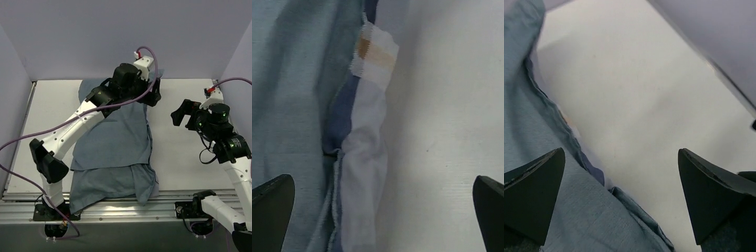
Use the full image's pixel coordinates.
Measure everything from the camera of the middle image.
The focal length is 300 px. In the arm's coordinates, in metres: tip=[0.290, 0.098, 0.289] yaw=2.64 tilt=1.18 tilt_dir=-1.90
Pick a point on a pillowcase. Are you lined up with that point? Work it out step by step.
Pillowcase: pixel (256, 110)
Going straight down, the gripper lands at: (461, 205)
Offset right in the picture: about -0.180 m
Offset up in the picture: about 0.092 m
Picture right, in the arm's axes = (cos(yaw), sin(yaw)) = (cos(2.64), sin(2.64)) = (-0.877, 0.481)
Picture up, in the arm's axes = (-sin(yaw), cos(yaw)) = (-0.481, -0.877)
Move = offset right * picture right + offset up * picture up = -0.180 * (-0.877, 0.481) + 0.092 * (-0.481, -0.877) = (0.114, -0.167) m
New position = tip + move = (0.290, 0.098) + (0.114, -0.167) = (0.404, -0.069) m
Length of the move = sqrt(0.114^2 + (-0.167)^2) = 0.202 m
Lined up (within 0.02 m)? 0.202 >= 0.02, so no
